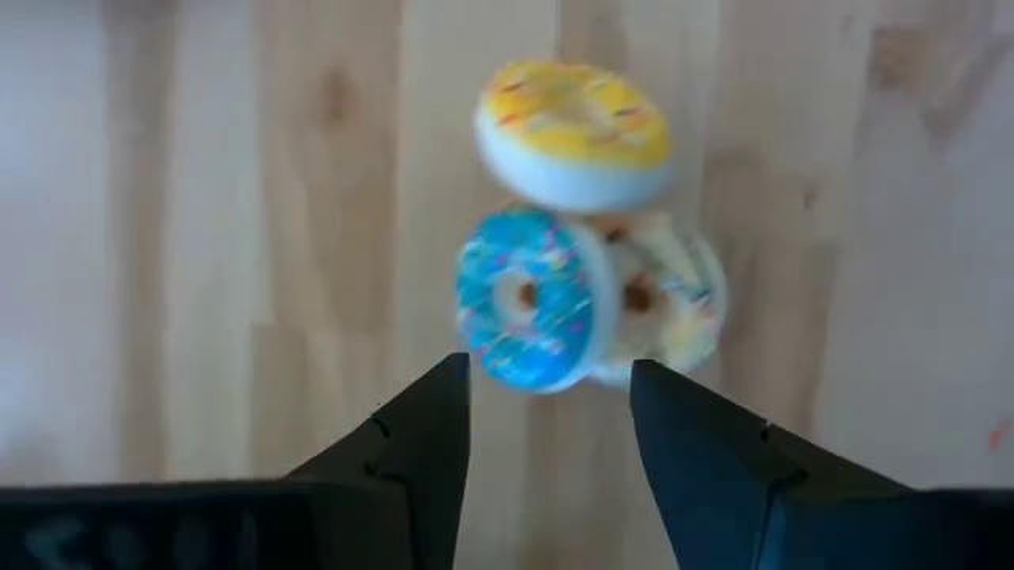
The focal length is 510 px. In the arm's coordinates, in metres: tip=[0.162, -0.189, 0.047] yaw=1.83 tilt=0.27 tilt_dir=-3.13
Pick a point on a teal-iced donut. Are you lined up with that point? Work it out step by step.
Teal-iced donut: pixel (523, 301)
Spot straight below the gripper: (546, 358)
Gap right in the picture ~ -0.006 m
Gap up in the picture ~ 0.014 m
Picture right, in the arm's axes = (cos(yaw), sin(yaw)) = (cos(1.83), sin(1.83)) = (-0.256, 0.967)
Picture up, in the arm's axes = (-sin(yaw), cos(yaw)) = (-0.967, -0.256)
Move = gap right * picture right + gap up * picture up = -0.006 * (-0.256, 0.967) + 0.014 * (-0.967, -0.256) = (-0.012, -0.009) m
Goal = tip + move = (0.162, -0.189) + (-0.012, -0.009) = (0.150, -0.198) m
Distance to move = sqrt((-0.012)**2 + (-0.009)**2) = 0.015 m
Lined up (within 0.02 m)? 0.015 < 0.02, so yes
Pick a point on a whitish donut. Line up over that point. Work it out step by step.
Whitish donut: pixel (672, 296)
Spot straight below the gripper: (546, 358)
Gap right in the picture ~ 0.037 m
Gap up in the picture ~ 0.014 m
Picture right, in the arm's axes = (cos(yaw), sin(yaw)) = (cos(1.83), sin(1.83)) = (-0.256, 0.967)
Picture up, in the arm's axes = (-sin(yaw), cos(yaw)) = (-0.967, -0.256)
Move = gap right * picture right + gap up * picture up = 0.037 * (-0.256, 0.967) + 0.014 * (-0.967, -0.256) = (-0.023, 0.032) m
Goal = tip + move = (0.162, -0.189) + (-0.023, 0.032) = (0.139, -0.157) m
Distance to move = sqrt((-0.023)**2 + 0.032**2) = 0.039 m
Lined up before the move (within 0.02 m)? 0.039 >= 0.02, so no
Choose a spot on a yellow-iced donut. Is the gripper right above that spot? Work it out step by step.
Yellow-iced donut: pixel (574, 133)
Spot straight below the gripper: (546, 358)
Gap right in the picture ~ 0.008 m
Gap up in the picture ~ 0.056 m
Picture right, in the arm's axes = (cos(yaw), sin(yaw)) = (cos(1.83), sin(1.83)) = (-0.256, 0.967)
Picture up, in the arm's axes = (-sin(yaw), cos(yaw)) = (-0.967, -0.256)
Move = gap right * picture right + gap up * picture up = 0.008 * (-0.256, 0.967) + 0.056 * (-0.967, -0.256) = (-0.056, -0.007) m
Goal = tip + move = (0.162, -0.189) + (-0.056, -0.007) = (0.106, -0.196) m
Distance to move = sqrt((-0.056)**2 + (-0.007)**2) = 0.056 m
Lined up (within 0.02 m)? 0.056 >= 0.02, so no
